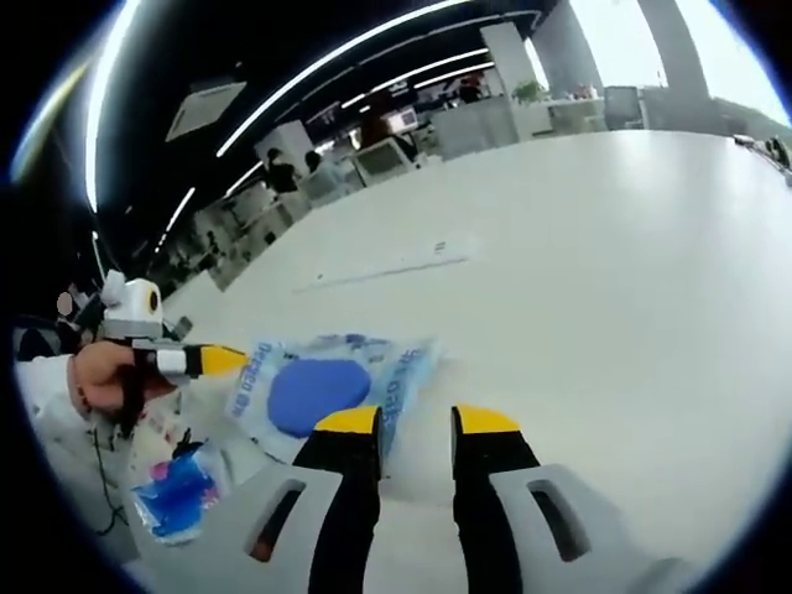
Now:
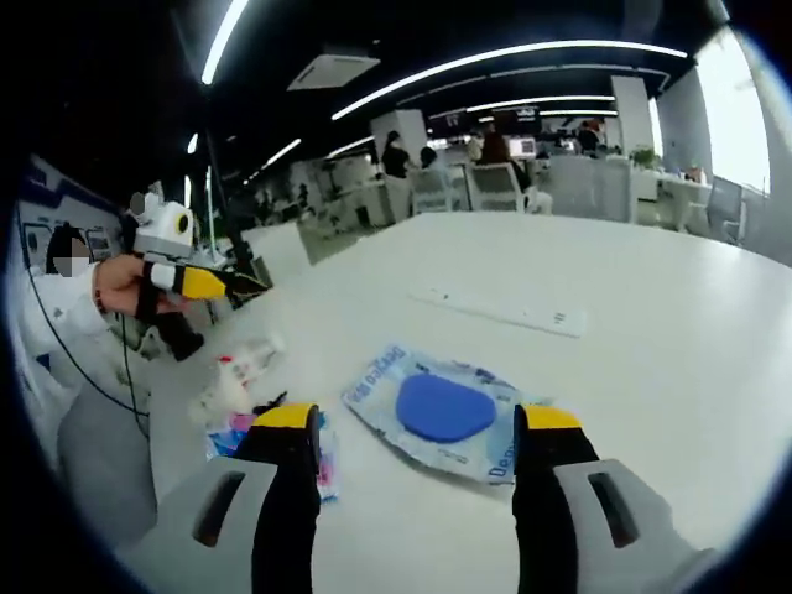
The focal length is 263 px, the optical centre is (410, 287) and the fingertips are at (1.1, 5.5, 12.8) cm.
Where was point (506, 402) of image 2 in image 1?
[379, 363]
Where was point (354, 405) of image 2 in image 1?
[237, 420]
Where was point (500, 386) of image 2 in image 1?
[372, 346]
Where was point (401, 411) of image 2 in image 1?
[272, 411]
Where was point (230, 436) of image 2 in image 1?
[152, 486]
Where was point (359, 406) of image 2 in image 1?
[241, 419]
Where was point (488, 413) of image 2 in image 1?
[360, 383]
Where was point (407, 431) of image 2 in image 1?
[279, 431]
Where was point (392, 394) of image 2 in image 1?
[265, 395]
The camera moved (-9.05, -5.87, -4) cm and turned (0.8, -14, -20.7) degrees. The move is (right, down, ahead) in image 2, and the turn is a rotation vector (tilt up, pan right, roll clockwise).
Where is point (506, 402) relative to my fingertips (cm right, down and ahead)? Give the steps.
Match in image 1: (379, 363)
Lens distortion: too large to triangulate
Depth ~ 22.9 cm
Right of the camera ~ 9.5 cm
Down from the camera ~ 11.4 cm
From the fingertips = (right, down, depth) - fingertips = (9.5, 11.4, 22.9) - (1.1, 5.5, 12.8) = (8.4, 5.9, 10.1) cm
Would the fingertips close on that exact spot? no
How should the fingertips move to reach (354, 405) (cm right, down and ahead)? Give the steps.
Match in image 1: (237, 420)
Lens distortion: too large to triangulate
Depth ~ 26.8 cm
Right of the camera ~ -6.3 cm
Down from the camera ~ 13.2 cm
From the fingertips = (right, down, depth) - fingertips = (-6.3, 13.2, 26.8) - (1.1, 5.5, 12.8) = (-7.4, 7.7, 14.0) cm
Would the fingertips close on that exact spot? no
